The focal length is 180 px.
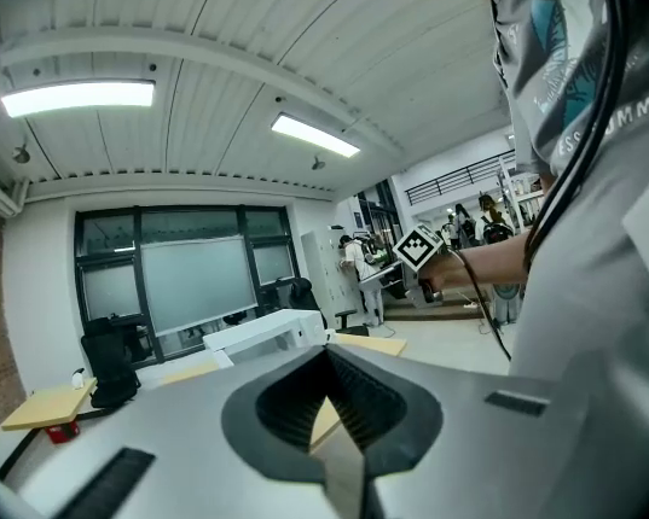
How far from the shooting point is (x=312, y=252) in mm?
3474

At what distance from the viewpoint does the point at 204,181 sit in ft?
7.895

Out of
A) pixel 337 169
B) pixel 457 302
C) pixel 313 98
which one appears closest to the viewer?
pixel 313 98

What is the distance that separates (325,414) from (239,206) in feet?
11.510

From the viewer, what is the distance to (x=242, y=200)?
10.161ft

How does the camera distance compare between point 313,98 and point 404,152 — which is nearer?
point 313,98

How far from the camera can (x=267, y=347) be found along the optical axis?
2.497 feet

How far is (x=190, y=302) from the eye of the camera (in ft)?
7.812

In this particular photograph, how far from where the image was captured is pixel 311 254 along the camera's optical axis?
3.494m

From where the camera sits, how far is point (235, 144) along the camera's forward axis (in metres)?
1.990

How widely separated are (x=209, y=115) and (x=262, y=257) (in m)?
2.490

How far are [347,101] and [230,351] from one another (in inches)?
99.18

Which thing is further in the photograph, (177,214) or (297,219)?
(297,219)

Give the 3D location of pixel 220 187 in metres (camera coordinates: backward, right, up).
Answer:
(-2.588, -1.682, 1.153)

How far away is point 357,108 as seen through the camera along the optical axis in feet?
5.985

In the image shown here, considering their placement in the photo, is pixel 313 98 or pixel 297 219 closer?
pixel 313 98

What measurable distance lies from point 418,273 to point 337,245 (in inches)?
131.80

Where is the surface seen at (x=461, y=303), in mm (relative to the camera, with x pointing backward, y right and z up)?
(-2504, 2212, -732)

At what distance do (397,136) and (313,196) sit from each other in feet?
6.995

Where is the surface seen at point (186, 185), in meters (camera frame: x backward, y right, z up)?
(-2.202, -2.043, 1.087)

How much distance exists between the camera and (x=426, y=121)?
7.177 feet

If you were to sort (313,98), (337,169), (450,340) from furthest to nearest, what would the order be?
(337,169) > (450,340) > (313,98)

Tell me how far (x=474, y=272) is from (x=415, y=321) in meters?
2.859
